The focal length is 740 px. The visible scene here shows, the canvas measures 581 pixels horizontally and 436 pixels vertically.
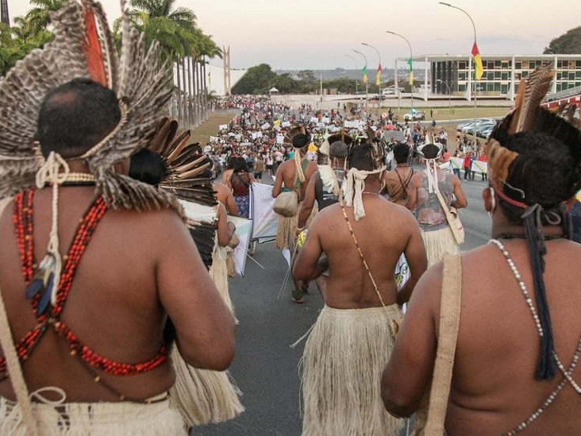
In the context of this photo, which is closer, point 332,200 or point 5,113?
point 5,113

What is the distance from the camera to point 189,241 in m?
2.18

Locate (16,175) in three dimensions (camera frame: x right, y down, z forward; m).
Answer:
(-0.83, -0.13, 2.33)

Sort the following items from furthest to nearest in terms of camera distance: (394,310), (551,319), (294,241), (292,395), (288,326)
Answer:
(294,241)
(288,326)
(292,395)
(394,310)
(551,319)

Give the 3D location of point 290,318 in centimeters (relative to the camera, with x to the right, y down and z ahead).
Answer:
(1, 111, 820)

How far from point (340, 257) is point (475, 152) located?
99.6ft

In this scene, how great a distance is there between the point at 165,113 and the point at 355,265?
1915 millimetres

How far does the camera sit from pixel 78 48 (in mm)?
2477

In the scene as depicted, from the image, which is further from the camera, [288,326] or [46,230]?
[288,326]

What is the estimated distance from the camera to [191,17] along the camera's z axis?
202 feet

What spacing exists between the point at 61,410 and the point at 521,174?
1.53m

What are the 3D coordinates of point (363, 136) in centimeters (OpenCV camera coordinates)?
(75, -82, 745)

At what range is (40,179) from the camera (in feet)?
7.25

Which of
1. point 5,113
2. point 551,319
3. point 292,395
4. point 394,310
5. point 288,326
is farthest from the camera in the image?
point 288,326

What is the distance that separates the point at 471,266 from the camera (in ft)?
6.84

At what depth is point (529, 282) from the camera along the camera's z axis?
6.69ft

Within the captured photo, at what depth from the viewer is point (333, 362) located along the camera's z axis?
4.25 metres

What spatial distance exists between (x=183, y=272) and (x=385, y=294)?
7.56ft

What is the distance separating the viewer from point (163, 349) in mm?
2327

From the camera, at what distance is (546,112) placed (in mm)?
2254

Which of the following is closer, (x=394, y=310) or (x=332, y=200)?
(x=394, y=310)

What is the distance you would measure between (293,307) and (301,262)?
14.4ft

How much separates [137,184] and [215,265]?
12.8ft
